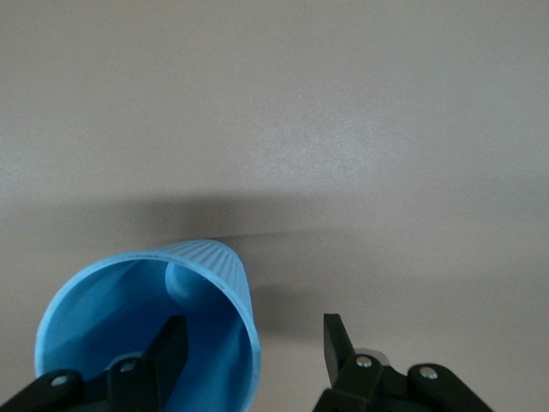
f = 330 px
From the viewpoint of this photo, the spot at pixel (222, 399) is 0.151 m away.
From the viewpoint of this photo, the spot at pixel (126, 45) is 0.211 m away.
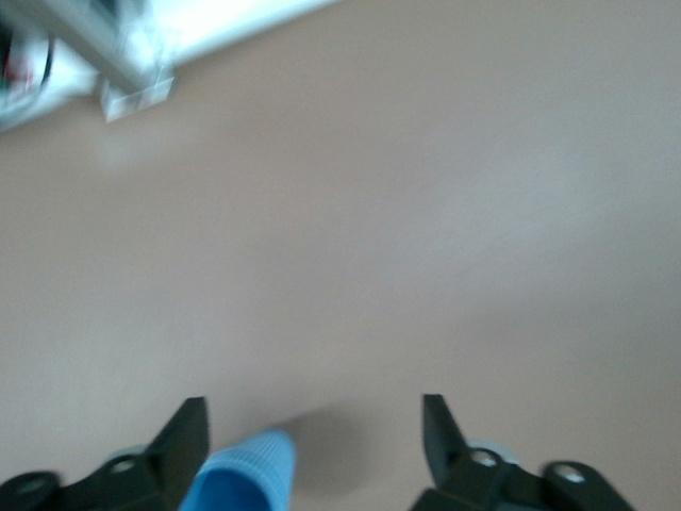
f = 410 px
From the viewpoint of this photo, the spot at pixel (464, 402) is 0.411 m away.
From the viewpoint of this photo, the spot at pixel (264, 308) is 0.437 m away.
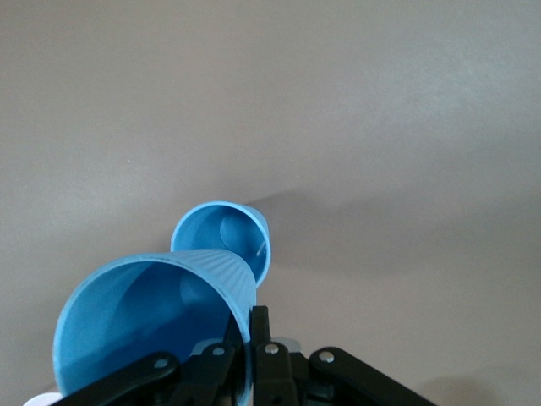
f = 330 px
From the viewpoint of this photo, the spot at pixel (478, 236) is 0.340 m away.
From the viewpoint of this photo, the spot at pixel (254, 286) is 0.223 m away.
